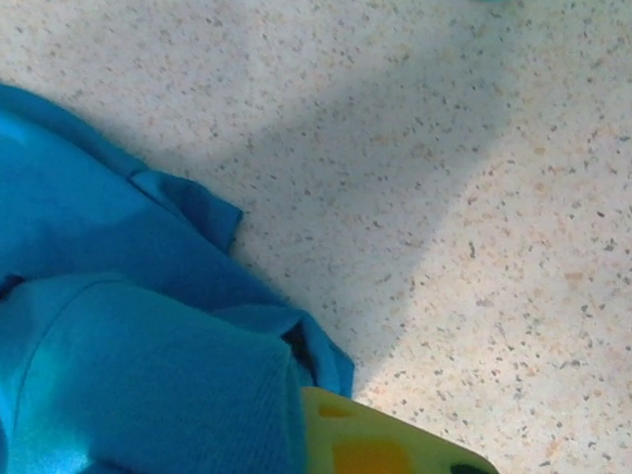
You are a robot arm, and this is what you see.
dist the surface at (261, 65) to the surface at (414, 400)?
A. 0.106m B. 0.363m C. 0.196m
C.

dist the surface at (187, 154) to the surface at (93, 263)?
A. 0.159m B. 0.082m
B.

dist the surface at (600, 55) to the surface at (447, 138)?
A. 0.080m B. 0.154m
A.

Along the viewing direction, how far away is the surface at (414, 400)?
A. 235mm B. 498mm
A.

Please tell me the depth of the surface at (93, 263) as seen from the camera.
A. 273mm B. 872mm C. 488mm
A.

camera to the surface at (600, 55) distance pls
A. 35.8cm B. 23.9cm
B.

